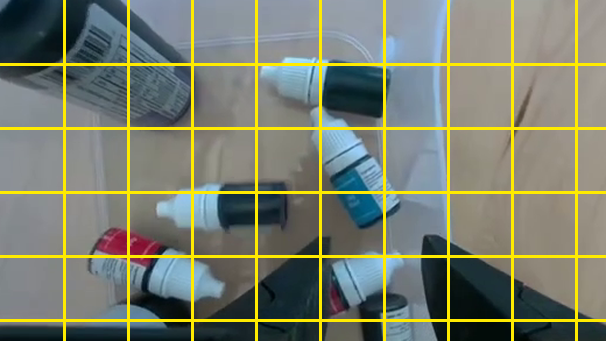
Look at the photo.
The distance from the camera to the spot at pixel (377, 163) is 6 inches.
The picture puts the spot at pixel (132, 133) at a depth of 6 inches.
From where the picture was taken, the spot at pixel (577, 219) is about 6 inches away.
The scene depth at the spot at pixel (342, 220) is 6 inches.
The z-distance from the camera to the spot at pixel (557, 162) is 6 inches.
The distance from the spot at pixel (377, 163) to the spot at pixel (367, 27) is 2 inches.
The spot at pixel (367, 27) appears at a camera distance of 6 inches.
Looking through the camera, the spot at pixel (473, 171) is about 6 inches away.
